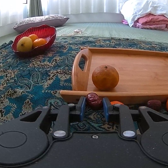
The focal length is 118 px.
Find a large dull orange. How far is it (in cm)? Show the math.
Position in the image: (105, 77)
Endpoints: (91, 78), (119, 78)
Apparent size = 119 − 91 = 28 px
Actual size ≈ 5.3 cm
Depth = focal length × actual size ÷ apparent size = 118 × 5.3 ÷ 28 = 22.3 cm
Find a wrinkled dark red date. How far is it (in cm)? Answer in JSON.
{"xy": [93, 102], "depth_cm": 13.9}
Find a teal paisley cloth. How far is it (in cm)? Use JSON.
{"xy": [16, 82], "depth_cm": 26.8}
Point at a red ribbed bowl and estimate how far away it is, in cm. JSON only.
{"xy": [43, 32], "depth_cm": 55.5}
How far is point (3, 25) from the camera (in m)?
1.001
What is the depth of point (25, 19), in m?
1.103
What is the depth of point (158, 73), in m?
0.295
